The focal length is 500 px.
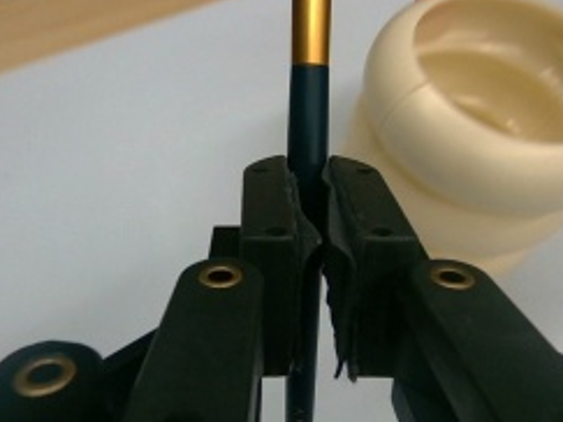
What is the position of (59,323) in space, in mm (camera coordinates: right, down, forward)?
(-97, 49, 217)

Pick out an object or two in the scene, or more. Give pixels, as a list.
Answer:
- thin pen [309,84]

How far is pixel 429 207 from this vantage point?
0.625 feet

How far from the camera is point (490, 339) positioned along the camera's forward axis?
2.42 inches

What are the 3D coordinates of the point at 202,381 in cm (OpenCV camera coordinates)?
(-0.9, 1.9, 5.5)

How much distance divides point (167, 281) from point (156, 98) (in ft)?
0.384

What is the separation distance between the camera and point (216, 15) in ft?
1.113

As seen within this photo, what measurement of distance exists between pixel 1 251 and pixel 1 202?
0.092 feet

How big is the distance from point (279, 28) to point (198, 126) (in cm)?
10.1

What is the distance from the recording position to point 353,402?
0.696 feet

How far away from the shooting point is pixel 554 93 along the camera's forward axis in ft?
0.748

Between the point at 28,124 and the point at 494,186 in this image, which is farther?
the point at 28,124

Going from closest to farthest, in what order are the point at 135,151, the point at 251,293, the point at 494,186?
the point at 251,293
the point at 494,186
the point at 135,151

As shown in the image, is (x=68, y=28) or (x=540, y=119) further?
(x=68, y=28)

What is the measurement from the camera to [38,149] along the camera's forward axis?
0.265 metres

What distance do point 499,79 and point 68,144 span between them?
221mm

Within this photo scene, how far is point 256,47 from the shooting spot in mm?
324

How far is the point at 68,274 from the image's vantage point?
229 mm
